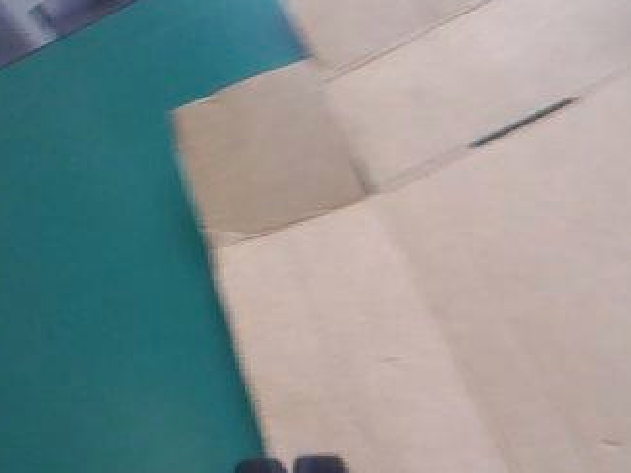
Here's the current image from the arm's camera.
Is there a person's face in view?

No

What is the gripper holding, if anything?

Nothing visible

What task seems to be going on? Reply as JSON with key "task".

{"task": "folding or unfolding a cardboard box"}

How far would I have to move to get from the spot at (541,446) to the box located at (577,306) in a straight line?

7.0 cm

